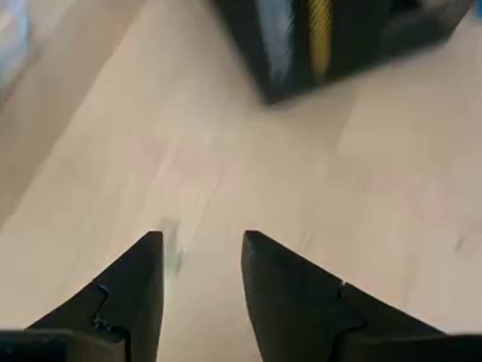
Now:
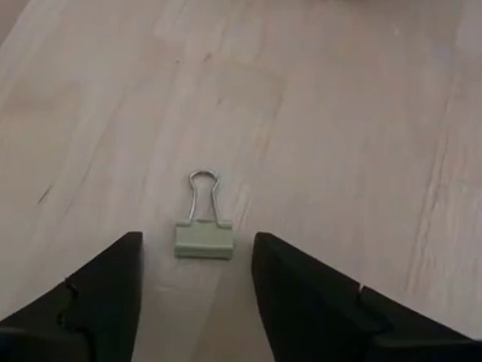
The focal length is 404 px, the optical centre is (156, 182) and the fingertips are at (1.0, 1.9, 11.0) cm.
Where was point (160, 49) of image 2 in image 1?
[153, 143]
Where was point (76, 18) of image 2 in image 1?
[106, 119]
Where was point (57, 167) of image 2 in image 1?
[86, 216]
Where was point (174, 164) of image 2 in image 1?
[152, 221]
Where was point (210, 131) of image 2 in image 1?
[175, 201]
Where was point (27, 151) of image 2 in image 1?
[70, 204]
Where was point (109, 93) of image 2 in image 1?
[120, 171]
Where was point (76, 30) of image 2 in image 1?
[105, 127]
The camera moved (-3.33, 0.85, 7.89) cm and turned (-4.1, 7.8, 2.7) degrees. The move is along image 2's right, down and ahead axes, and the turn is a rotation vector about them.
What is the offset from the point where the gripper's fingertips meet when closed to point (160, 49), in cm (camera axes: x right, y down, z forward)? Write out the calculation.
Match in image 1: (153, 143)
Lens distortion: small
Without the rotation = (153, 143) rotated by (4.1, -7.8, -2.7) degrees = (95, 114)
Shift in x = 95 - 160 = -65 px
Pixels from centre = 95 - 156 = -61 px
Depth = (focal length * move right - pixels from centre * move ahead) / shift = (404 * (-3.33) - (-61) * 7.89) / (-65) = (-1345.32 - (-481.29)) / (-65) = -864.03 / (-65) = 13.3 cm
Right of the camera = (x - centre x) * depth / focal length = (160 - 156) * 13.3 / 404 = 0.1 cm
Down from the camera = (y - centre y) * depth / focal length = (49 - 182) * 13.3 / 404 = -4.4 cm
Offset = (right, down, depth) - fingertips = (0.1, -4.4, 13.3) - (1.0, 1.9, 11.0) = (-0.9, -6.3, 2.3) cm
Between the fingers? no
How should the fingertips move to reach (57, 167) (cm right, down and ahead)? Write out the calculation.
Match in image 1: (86, 216)
Lens distortion: small
Without the rotation = (86, 216) rotated by (4.1, -7.8, -2.7) degrees = (29, 192)
Shift in x = 29 - 57 = -28 px
Pixels from centre = 29 - 156 = -127 px
Depth = (focal length * move right - pixels from centre * move ahead) / shift = (404 * (-3.33) - (-127) * 7.89) / (-28) = (-1345.32 - (-1002.03)) / (-28) = -343.29 / (-28) = 12.3 cm
Right of the camera = (x - centre x) * depth / focal length = (57 - 156) * 12.3 / 404 = -3.0 cm
Down from the camera = (y - centre y) * depth / focal length = (167 - 182) * 12.3 / 404 = -0.5 cm
Offset = (right, down, depth) - fingertips = (-3.0, -0.5, 12.3) - (1.0, 1.9, 11.0) = (-4.0, -2.4, 1.3) cm
Between the fingers? no
